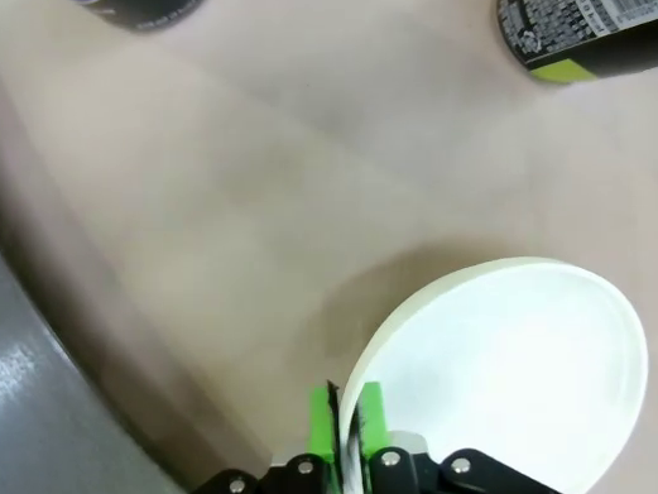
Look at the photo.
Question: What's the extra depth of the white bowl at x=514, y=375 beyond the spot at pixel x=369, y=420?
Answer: 1.6 inches

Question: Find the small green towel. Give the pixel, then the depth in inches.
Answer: no small green towel in this image

